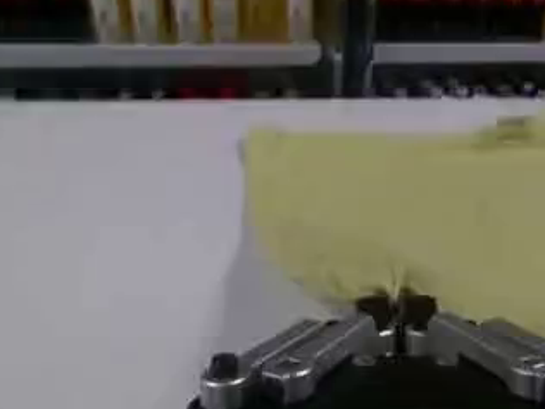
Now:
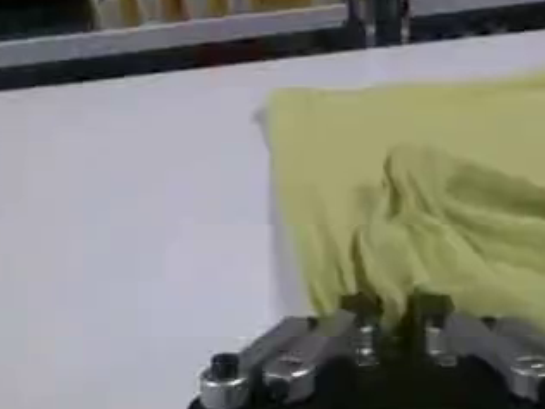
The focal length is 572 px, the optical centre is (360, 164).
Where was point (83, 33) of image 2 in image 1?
[83, 45]
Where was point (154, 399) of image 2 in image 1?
[162, 324]
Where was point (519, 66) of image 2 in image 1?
[442, 127]
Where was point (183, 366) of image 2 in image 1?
[180, 308]
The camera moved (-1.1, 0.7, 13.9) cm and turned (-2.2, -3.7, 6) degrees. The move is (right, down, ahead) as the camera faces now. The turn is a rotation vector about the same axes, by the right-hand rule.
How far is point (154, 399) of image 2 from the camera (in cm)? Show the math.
Match in image 1: (162, 324)
Lens distortion: small
Without the rotation = (162, 324) rotated by (2.2, 3.7, -6) degrees = (220, 315)
Disparity in y = 315 - 399 = -84 px
Pixels from centre = 315 - 164 = 151 px
Depth = (focal length * move down - pixels from centre * move ahead) / disparity = (572 * 0.7 - 151 * 13.9) / (-84) = (400.4 - 2098.9) / (-84) = -1698.5 / (-84) = 20.2 cm
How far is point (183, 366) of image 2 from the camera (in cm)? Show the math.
Match in image 1: (180, 308)
Lens distortion: small
Without the rotation = (180, 308) rotated by (2.2, 3.7, -6) degrees = (236, 298)
Disparity in y = 298 - 366 = -68 px
Pixels from centre = 298 - 164 = 134 px
Depth = (focal length * move down - pixels from centre * move ahead) / disparity = (572 * 0.7 - 134 * 13.9) / (-68) = (400.4 - 1862.6) / (-68) = -1462.2 / (-68) = 21.5 cm
